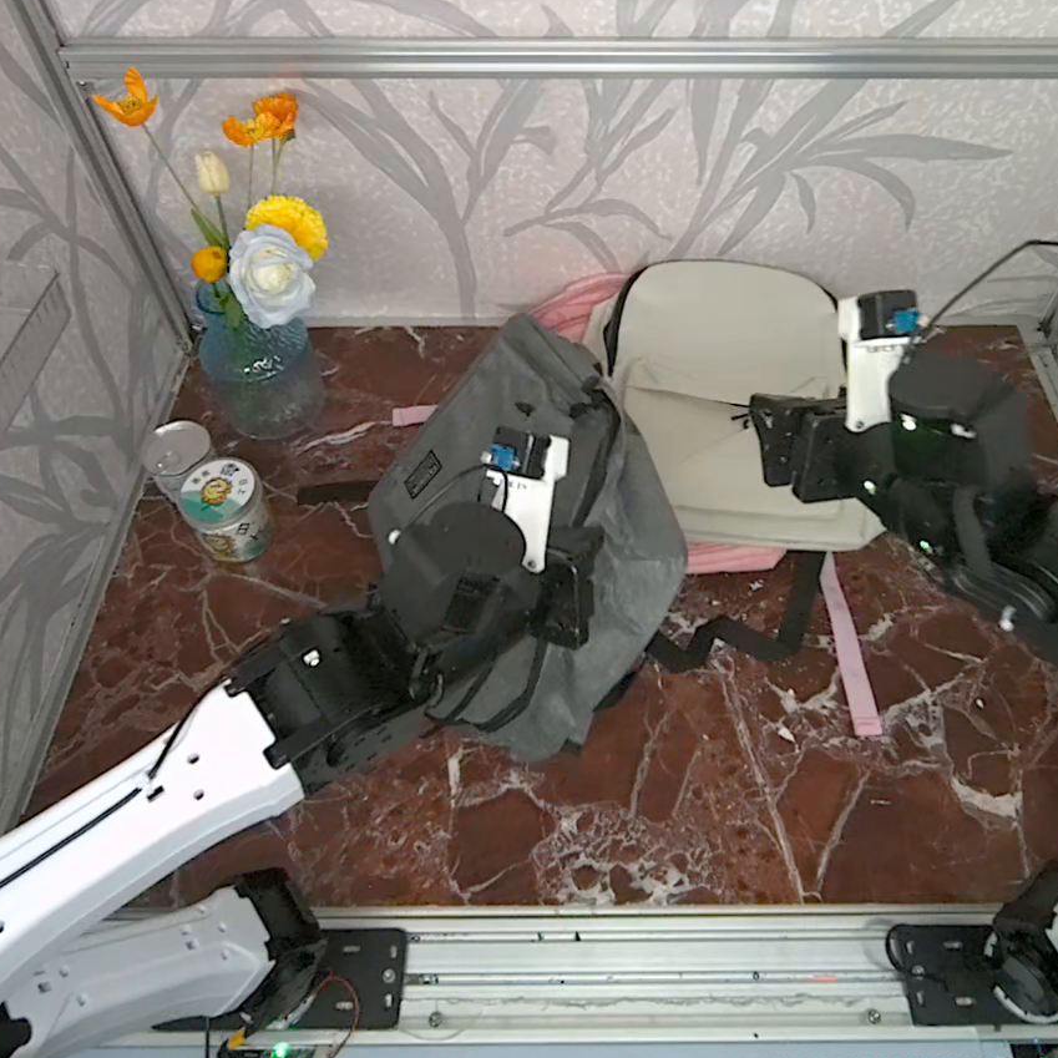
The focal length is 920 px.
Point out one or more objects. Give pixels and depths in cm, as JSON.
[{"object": "grey backpack", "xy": [555, 699], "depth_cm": 72.1}, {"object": "beige backpack", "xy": [695, 357], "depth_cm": 109.6}, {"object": "blue glass vase", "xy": [264, 381], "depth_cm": 104.3}, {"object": "artificial flower bouquet", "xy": [264, 263], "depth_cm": 81.7}, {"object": "pink backpack", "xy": [576, 307], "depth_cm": 118.6}]
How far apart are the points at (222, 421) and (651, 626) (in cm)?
67.2
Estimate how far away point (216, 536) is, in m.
0.962
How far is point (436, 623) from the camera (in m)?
0.510
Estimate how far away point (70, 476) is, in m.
1.018
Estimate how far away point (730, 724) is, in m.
0.893
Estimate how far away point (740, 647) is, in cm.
94.3
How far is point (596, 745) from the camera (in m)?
0.881
